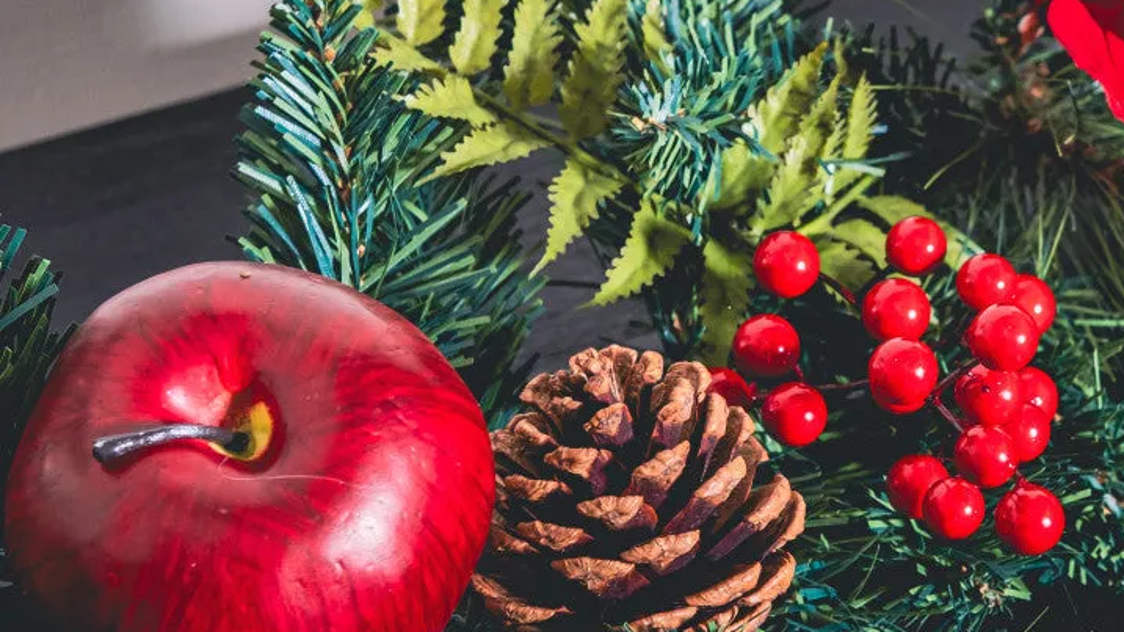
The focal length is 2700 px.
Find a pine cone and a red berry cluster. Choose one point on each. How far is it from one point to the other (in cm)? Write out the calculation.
Pine cone: pixel (634, 507), depth ≈ 42.3 cm
Red berry cluster: pixel (919, 381), depth ≈ 46.0 cm
Gap in the image plane ≈ 4.9 cm
Depth gap = 46.0 - 42.3 = 3.7 cm
Straight-line distance = sqrt(gap in the image plane^2 + depth gap^2) = sqrt(4.9^2 + 3.7^2) = 6.1 cm
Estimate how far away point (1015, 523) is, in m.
0.455
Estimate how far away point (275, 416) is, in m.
0.408
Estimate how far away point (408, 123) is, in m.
0.461
